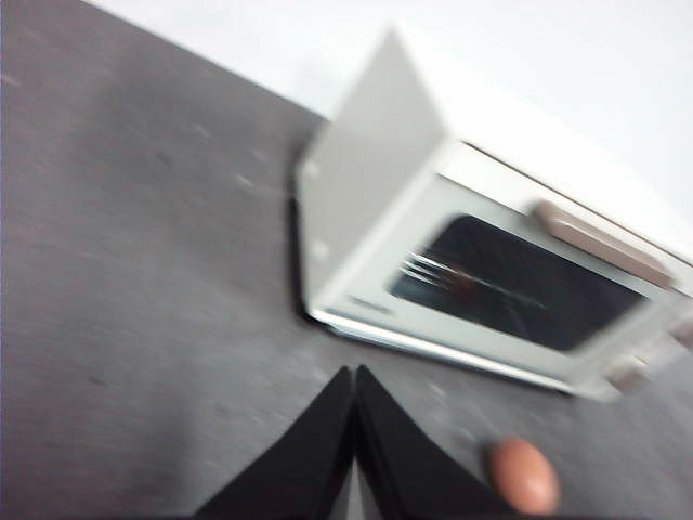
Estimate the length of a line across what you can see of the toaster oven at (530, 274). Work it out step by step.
True size ≈ 40.8 cm
Opposite edges: (310, 144), (672, 359)
Size in pixels = sqrt((672 - 310)^2 + (359 - 144)^2) = 421 px
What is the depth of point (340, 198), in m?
0.380
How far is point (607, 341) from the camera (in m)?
0.458
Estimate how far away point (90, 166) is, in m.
0.394
